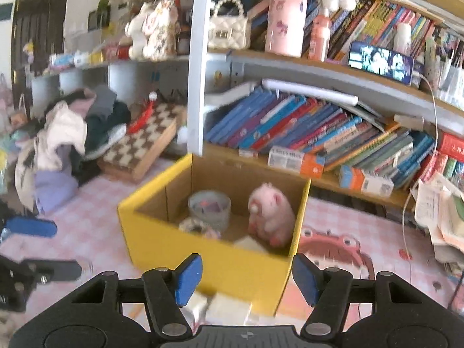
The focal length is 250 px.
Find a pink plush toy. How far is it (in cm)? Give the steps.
Position in the image: (273, 219)
Opposite edges: (271, 184), (272, 245)
Size in the image = √((272 - 271)² + (245 - 184)²) = 61 px
Actual size ≈ 10.4 cm
Distance from the camera = focal length · actual size / size in the image = 250 · 10.4 / 61 = 42.6 cm
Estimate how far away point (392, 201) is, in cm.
55.6
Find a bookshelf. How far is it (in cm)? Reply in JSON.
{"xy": [329, 179], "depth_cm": 61.3}
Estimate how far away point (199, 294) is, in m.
0.309
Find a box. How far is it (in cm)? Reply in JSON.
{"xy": [253, 277], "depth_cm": 27.8}
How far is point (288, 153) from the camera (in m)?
0.627
